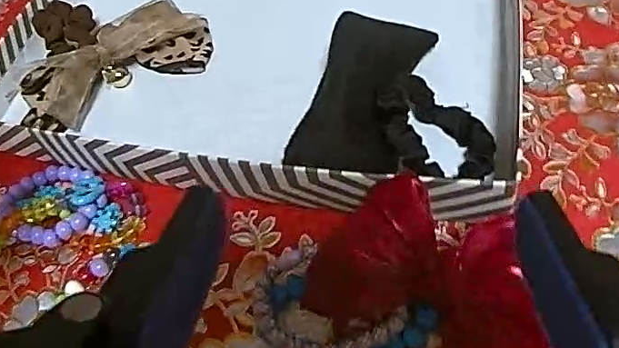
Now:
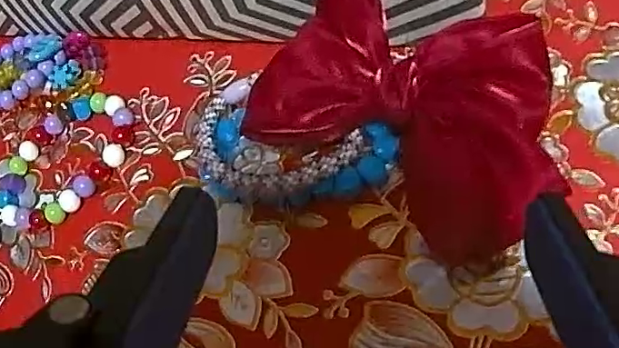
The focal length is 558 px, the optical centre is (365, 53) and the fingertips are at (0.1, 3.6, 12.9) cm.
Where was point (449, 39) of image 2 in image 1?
[485, 231]
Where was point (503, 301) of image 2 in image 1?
out of view
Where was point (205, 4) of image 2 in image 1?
[257, 176]
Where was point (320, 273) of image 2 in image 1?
out of view
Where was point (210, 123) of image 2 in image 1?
[266, 290]
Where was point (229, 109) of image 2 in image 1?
[279, 274]
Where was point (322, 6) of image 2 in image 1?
[373, 195]
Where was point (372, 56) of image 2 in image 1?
[417, 241]
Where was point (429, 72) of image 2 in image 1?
[468, 259]
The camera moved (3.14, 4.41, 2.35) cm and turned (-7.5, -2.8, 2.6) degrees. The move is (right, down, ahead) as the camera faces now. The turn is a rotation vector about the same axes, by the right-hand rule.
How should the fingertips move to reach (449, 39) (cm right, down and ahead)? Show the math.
Same point in image 1: (485, 231)
Lens distortion: too large to triangulate
Estimated depth ≈ 18.6 cm
Right of the camera = (x − centre x) × depth / focal length = (449 − 365) × 18.6 / 558 = 2.8 cm
Down from the camera = (y − centre y) × depth / focal length = (39 − 53) × 18.6 / 558 = -0.5 cm
Offset = (right, down, depth) − fingertips = (2.8, -0.5, 18.6) − (0.1, 3.6, 12.9) = (2.7, -4.1, 5.7) cm
Is that point where the fingertips would close? no
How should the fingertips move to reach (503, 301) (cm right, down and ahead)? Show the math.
Same point in image 1: out of view, so can't triangulate
Estimated depth ≈ 15.6 cm
Right of the camera ≈ 4.2 cm
Down from the camera ≈ 7.6 cm
Offset = (right, down, depth) − fingertips = (4.2, 7.6, 15.6) − (0.1, 3.6, 12.9) = (4.1, 4.0, 2.7) cm
Is that point where the fingertips would close? no
